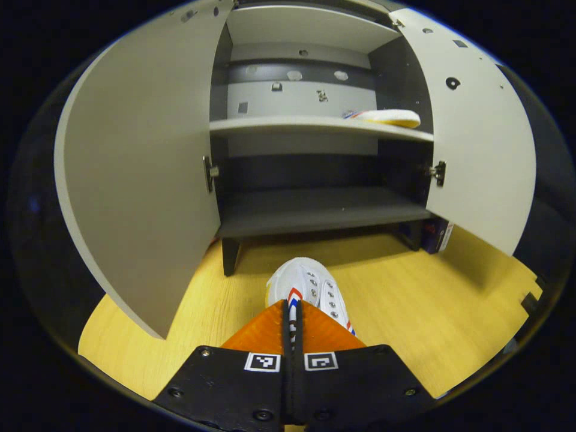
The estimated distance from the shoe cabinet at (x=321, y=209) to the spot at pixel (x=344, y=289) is 7.8in.
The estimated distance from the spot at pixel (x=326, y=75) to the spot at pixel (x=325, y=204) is 18.9in.
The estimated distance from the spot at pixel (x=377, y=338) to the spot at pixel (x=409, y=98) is 25.3in.
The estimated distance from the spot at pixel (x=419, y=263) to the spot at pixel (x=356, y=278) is 7.4in.
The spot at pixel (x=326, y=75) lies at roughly 17.4in from the camera.
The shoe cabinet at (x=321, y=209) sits 16.3in from the camera.
